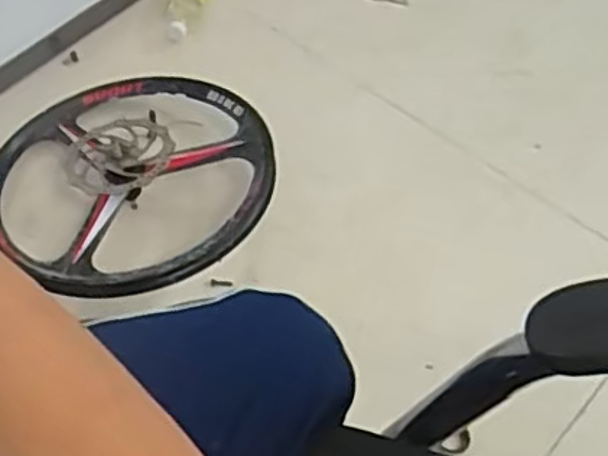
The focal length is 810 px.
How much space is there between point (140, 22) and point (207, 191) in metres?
0.360

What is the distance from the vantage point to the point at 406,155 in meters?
1.326

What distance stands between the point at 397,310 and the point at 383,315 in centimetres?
1.9

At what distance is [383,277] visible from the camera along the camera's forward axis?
45.51 inches

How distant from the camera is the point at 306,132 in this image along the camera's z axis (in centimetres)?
137.0

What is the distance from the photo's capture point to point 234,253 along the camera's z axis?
1.063 metres

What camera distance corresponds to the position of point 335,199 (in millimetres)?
1241

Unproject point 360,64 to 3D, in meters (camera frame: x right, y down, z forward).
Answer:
(0.089, -0.278, 1.412)

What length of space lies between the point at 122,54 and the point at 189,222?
1.104 feet

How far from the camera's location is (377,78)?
138.7cm

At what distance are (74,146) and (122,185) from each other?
185 mm

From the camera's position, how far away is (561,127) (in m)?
1.325

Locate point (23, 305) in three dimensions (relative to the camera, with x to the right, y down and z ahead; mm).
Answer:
(-94, 26, 263)

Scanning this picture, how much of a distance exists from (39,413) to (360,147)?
111.5 centimetres

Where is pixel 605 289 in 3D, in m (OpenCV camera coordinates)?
(0.139, 0.028, 0.423)

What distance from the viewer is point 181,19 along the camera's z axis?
1343 millimetres

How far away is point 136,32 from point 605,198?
2.563ft

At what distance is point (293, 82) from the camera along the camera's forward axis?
4.647 ft
